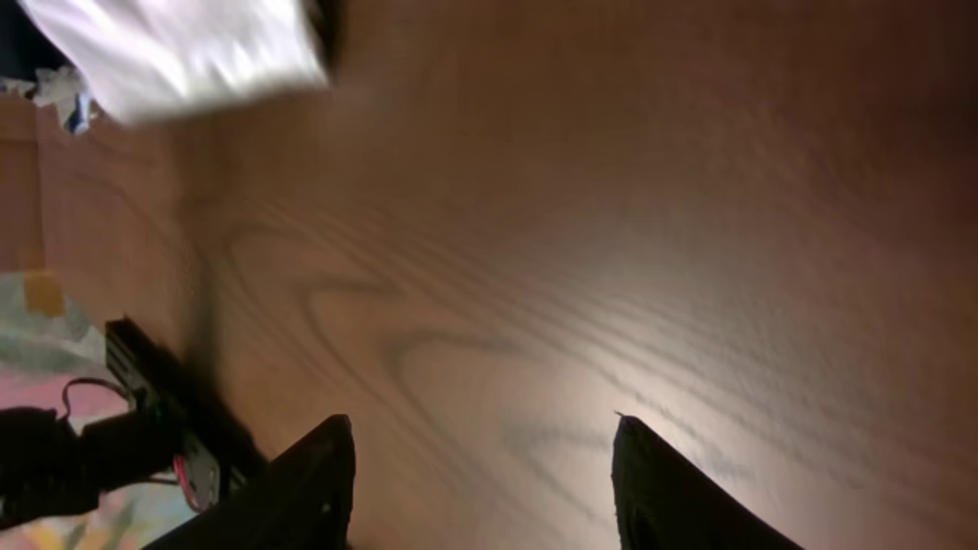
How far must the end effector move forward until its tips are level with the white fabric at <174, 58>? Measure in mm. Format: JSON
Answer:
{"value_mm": 264}
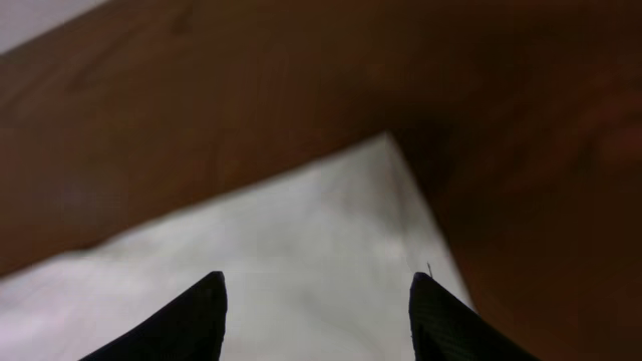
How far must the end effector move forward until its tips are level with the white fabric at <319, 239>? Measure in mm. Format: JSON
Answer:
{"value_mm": 117}
